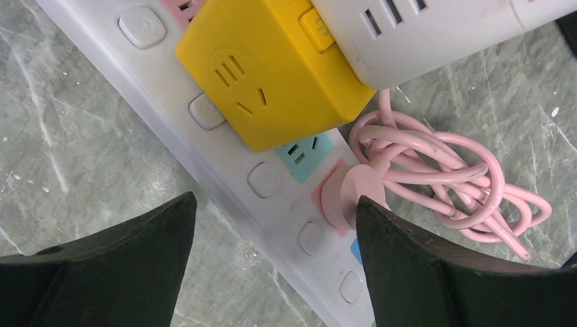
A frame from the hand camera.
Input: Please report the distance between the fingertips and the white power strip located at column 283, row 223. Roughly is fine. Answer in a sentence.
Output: Measured from the fingertips, the white power strip located at column 283, row 223 is 13 mm away.
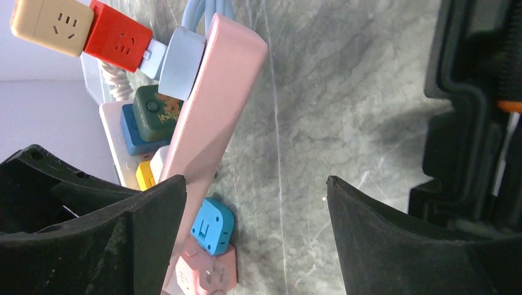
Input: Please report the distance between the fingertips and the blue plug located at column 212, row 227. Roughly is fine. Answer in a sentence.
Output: Measured from the fingertips, the blue plug located at column 212, row 227 is 190 mm away.
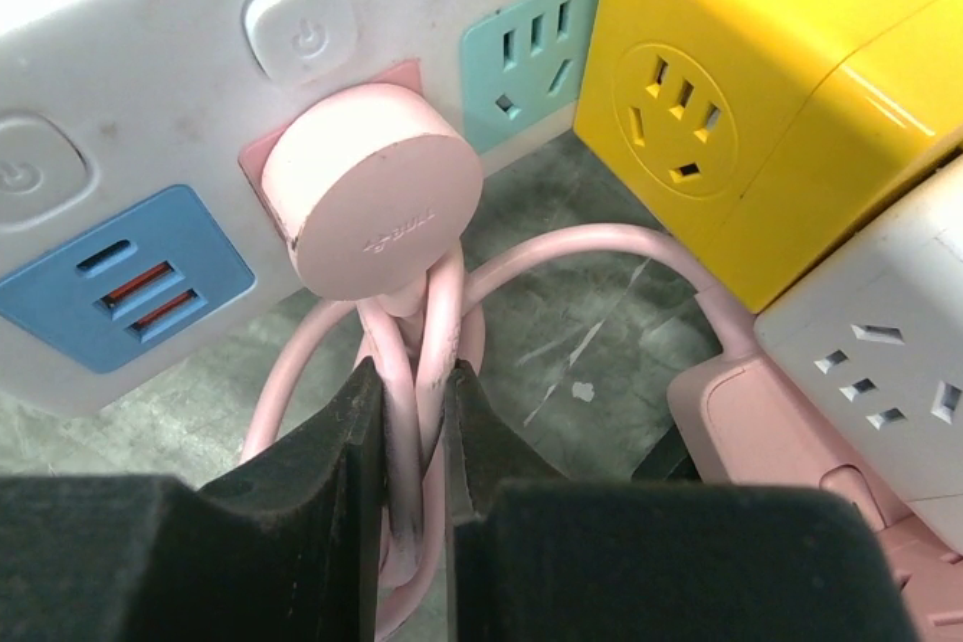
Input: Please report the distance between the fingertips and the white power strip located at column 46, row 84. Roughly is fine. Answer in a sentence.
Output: Measured from the fingertips, the white power strip located at column 46, row 84 is 97 mm away.
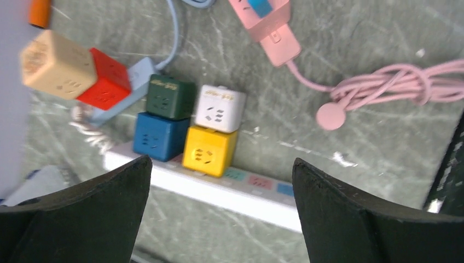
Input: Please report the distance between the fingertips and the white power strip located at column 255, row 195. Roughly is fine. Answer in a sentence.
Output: Measured from the fingertips, the white power strip located at column 255, row 195 is 170 mm away.
